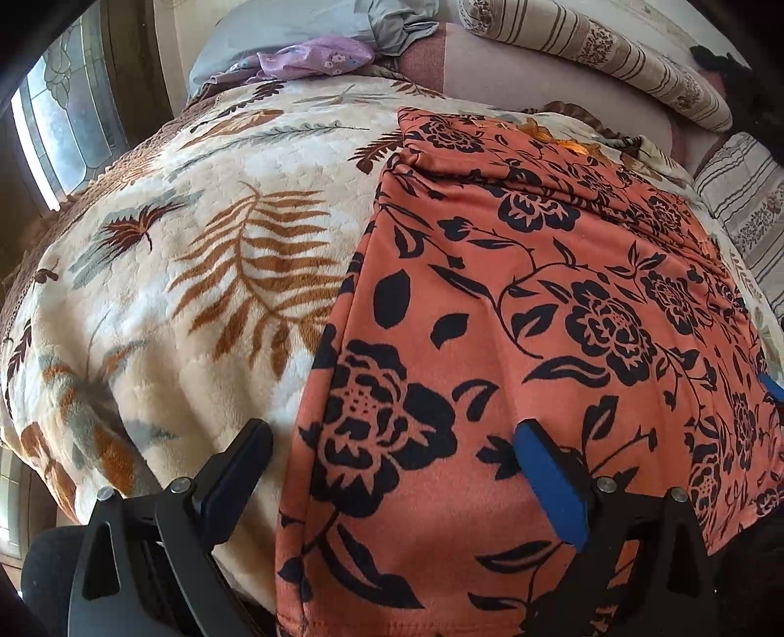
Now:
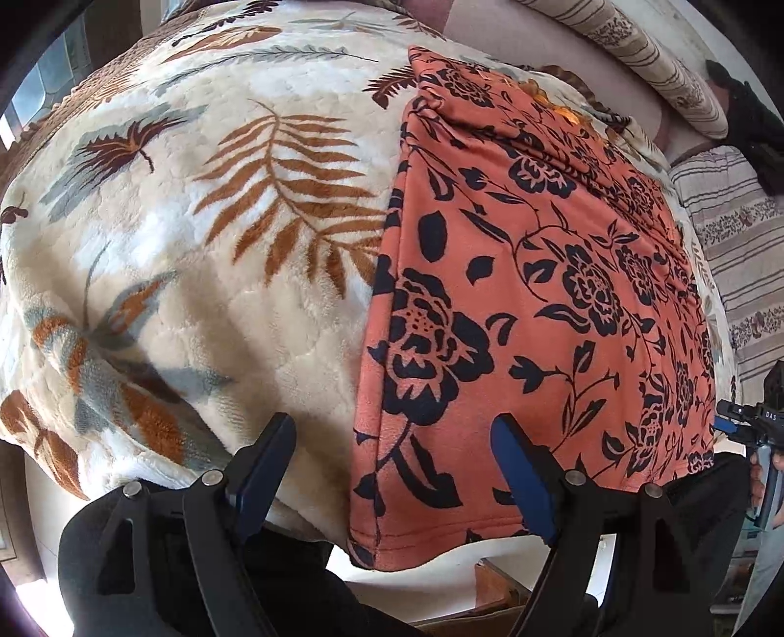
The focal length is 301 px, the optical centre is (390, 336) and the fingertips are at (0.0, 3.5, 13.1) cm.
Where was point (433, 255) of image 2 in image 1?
[390, 320]
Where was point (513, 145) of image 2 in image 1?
[506, 186]
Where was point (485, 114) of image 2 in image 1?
[471, 159]
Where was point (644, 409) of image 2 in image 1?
[694, 466]
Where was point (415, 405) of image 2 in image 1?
[345, 495]
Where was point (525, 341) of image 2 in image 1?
[506, 414]
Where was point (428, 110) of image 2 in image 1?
[400, 166]
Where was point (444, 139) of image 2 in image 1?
[421, 193]
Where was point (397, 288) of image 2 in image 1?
[338, 364]
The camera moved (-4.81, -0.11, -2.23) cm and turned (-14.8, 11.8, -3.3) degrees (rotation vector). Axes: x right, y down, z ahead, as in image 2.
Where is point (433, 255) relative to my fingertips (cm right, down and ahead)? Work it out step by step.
Match in image 1: (390, 320)
Lens distortion: small
With the camera's turn undone = (390, 320) rotated by (14.8, -11.8, 3.3) degrees = (329, 236)
Disparity in x = 329 - 433 = -104 px
Pixels from centre = 329 - 390 = -61 px
Depth = (focal length * move right - pixels from centre * move ahead) / disparity = (301 * (-4.81) - (-61) * (-2.23)) / (-104) = (-1447.81 - 136.03) / (-104) = -1583.84 / (-104) = 15.2 cm
Right of the camera ≈ 2.3 cm
Down from the camera ≈ -4.3 cm
Offset = (right, down, depth) - fingertips = (2.3, -4.3, 15.2) - (0.0, 3.5, 13.1) = (2.3, -7.8, 2.1) cm
Is that point where the fingertips would close? no
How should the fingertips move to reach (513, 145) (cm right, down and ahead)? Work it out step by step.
Match in image 1: (506, 186)
Lens distortion: too large to triangulate
Depth ≈ 20.7 cm
Right of the camera ≈ 10.6 cm
Down from the camera ≈ -16.6 cm
Offset = (right, down, depth) - fingertips = (10.6, -16.6, 20.7) - (0.0, 3.5, 13.1) = (10.6, -20.1, 7.6) cm
Is that point where the fingertips would close? no
